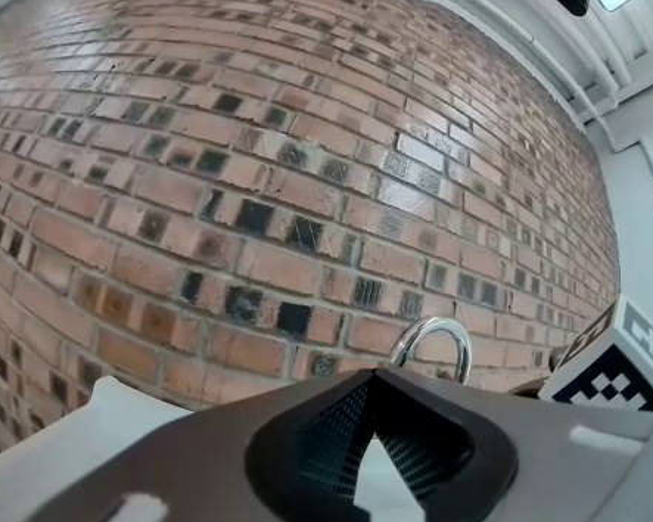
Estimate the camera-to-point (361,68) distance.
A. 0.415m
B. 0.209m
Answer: A
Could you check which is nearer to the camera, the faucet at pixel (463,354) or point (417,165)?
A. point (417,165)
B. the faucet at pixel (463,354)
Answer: B
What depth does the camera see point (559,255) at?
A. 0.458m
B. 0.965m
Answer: A
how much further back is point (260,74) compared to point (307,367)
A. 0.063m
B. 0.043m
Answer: A
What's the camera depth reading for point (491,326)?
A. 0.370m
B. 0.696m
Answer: A
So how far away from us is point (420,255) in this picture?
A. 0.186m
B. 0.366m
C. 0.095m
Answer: B
